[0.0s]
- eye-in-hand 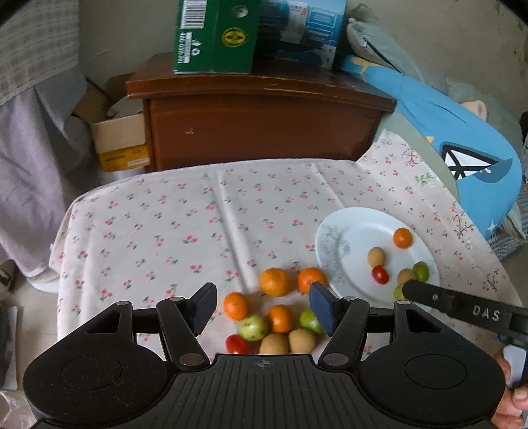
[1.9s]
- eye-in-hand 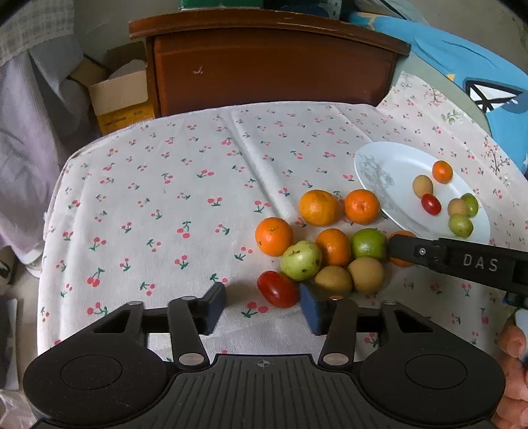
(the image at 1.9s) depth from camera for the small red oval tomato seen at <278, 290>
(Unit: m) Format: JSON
{"value_m": 0.157}
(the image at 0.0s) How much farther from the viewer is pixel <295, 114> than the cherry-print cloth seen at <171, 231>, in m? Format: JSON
{"value_m": 0.082}
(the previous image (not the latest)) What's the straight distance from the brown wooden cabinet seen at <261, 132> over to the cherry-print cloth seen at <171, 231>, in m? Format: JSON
{"value_m": 0.230}
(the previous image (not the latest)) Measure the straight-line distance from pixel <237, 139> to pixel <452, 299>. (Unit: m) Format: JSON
{"value_m": 0.392}
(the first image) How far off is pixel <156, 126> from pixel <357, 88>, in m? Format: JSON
{"value_m": 0.366}
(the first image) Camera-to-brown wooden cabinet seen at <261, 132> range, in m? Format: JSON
{"value_m": 0.412}
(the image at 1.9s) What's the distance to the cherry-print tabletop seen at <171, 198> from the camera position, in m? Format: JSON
{"value_m": 0.228}
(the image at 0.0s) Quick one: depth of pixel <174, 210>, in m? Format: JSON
{"value_m": 0.345}
